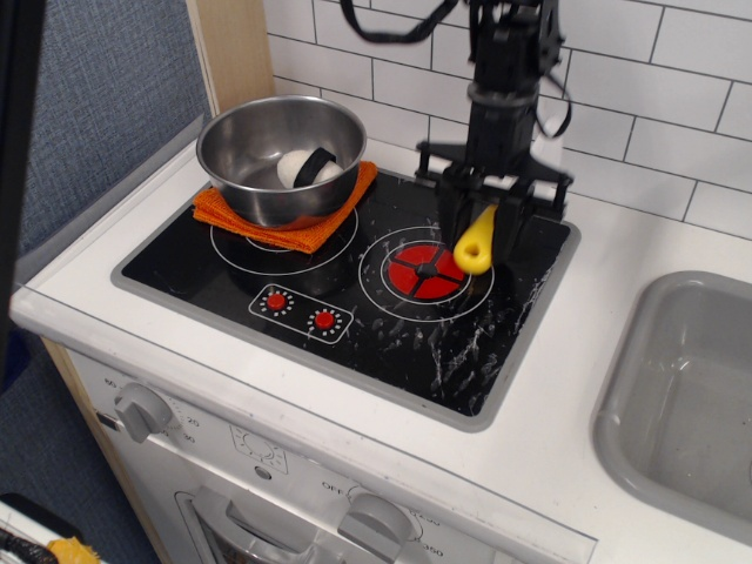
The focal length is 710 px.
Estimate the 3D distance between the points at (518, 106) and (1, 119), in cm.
30.9
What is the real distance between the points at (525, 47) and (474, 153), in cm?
7.1
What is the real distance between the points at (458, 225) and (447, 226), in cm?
1.0
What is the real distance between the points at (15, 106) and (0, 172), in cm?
1.5
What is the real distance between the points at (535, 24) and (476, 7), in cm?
4.1
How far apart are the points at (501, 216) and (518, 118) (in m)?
0.062
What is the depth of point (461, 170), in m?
0.461
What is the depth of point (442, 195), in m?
0.462
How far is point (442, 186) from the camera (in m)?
0.458
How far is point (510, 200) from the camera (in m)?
0.440
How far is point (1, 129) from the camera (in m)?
0.156
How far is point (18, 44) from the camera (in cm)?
15.2
